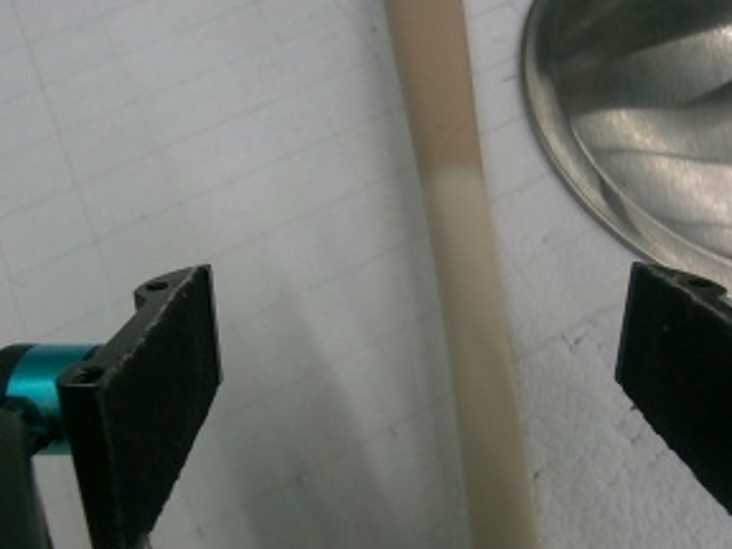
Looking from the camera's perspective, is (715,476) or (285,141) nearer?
(715,476)

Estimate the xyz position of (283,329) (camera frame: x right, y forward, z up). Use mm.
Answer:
(-20, 136, -13)

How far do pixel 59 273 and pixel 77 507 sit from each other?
0.194ft

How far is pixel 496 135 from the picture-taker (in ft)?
0.51

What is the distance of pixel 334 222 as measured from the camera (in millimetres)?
147

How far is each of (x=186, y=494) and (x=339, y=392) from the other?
0.04 meters

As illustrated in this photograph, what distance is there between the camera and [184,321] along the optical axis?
0.273 ft

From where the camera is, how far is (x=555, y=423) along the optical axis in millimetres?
127

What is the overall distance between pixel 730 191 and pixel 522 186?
5.3cm

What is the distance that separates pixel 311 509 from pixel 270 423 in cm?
2.1

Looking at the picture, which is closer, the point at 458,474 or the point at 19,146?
the point at 458,474

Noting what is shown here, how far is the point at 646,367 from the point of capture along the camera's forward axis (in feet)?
0.30

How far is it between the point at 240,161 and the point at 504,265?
78mm

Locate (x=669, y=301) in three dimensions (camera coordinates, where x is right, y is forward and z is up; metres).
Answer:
(0.047, 0.085, -0.004)

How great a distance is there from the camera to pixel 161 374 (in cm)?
7.4

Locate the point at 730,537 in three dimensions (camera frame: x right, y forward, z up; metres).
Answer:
(0.078, 0.117, -0.056)

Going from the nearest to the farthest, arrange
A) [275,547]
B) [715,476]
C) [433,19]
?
[715,476], [275,547], [433,19]

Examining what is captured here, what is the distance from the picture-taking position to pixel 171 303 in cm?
8.1

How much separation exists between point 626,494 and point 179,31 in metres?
0.18

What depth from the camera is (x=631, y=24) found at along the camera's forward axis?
167 millimetres

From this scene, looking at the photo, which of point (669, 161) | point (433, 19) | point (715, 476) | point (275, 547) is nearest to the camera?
point (715, 476)

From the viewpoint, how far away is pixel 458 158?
0.503ft

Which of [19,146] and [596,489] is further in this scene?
[19,146]
